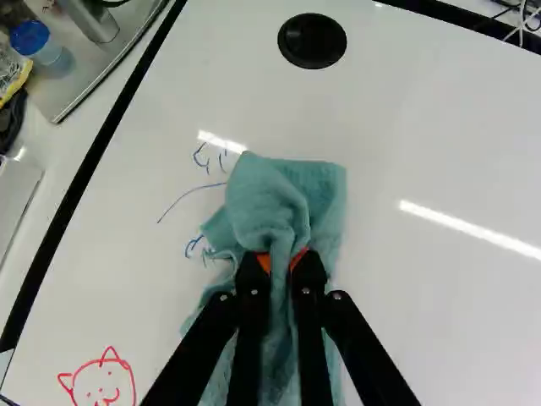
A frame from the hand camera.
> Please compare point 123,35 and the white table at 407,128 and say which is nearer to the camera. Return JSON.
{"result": "white table at 407,128"}
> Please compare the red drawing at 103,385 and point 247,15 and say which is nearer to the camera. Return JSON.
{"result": "red drawing at 103,385"}
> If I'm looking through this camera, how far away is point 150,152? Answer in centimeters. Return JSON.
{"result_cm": 23.3}
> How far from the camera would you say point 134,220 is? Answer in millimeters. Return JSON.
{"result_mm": 218}
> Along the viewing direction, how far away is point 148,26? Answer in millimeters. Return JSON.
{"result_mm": 329}
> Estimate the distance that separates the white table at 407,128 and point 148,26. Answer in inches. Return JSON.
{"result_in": 17.1}
